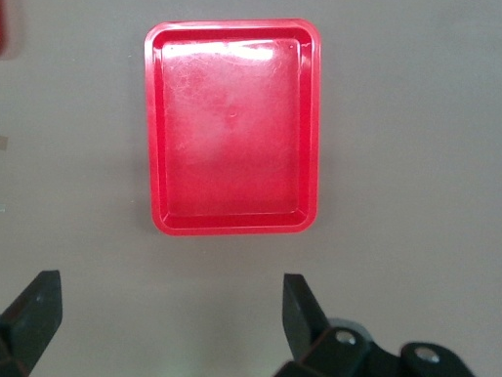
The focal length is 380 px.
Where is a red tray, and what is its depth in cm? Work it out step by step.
Location: (233, 84)
Edge pixels: (232, 20), (232, 233)
Span in pixels = 233 - 20 = 213 px
True span ≈ 32.9 cm
Distance = focal length · true span / span in pixels = 380 · 32.9 / 213 = 58.7 cm
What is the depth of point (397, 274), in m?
0.649
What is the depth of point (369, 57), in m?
0.592
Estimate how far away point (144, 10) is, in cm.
58.3
